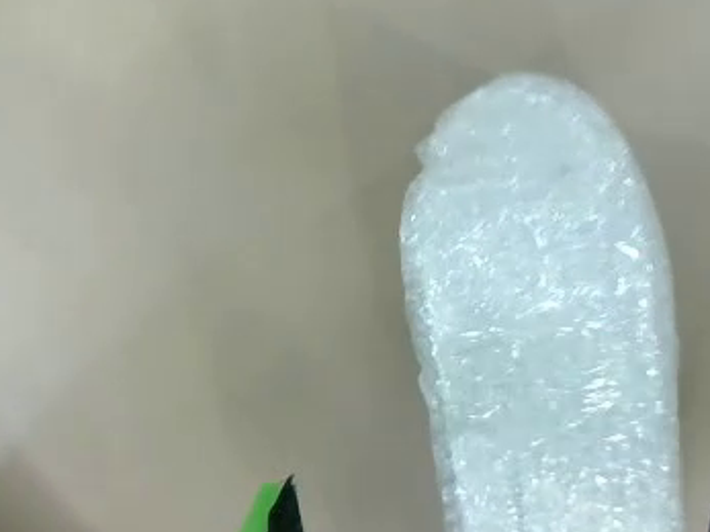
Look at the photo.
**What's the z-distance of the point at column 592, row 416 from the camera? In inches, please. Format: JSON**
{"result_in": 5.7}

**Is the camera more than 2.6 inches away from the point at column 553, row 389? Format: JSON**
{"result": true}

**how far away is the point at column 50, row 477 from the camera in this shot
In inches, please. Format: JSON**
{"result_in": 11.1}

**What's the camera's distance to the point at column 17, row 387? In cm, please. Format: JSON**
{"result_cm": 27.3}

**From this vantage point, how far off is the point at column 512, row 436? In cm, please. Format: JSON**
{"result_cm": 15.0}

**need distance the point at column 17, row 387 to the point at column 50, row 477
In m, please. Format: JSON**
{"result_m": 0.040}

